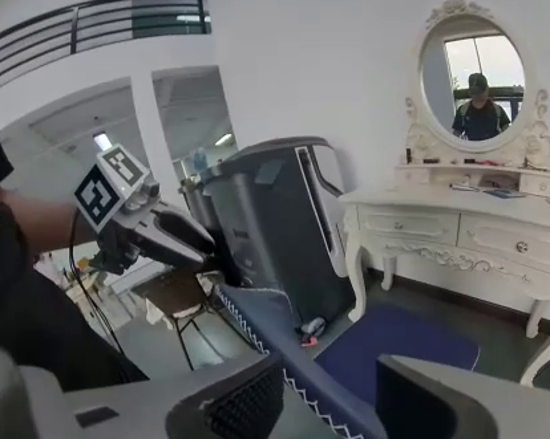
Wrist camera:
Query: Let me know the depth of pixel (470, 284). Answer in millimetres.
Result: 742 millimetres
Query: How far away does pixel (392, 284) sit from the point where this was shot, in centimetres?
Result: 119.8 centimetres
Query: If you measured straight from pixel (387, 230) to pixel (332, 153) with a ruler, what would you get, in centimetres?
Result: 58.1 centimetres
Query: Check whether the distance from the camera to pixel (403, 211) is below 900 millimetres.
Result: yes
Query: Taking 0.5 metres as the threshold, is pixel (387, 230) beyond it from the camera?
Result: yes
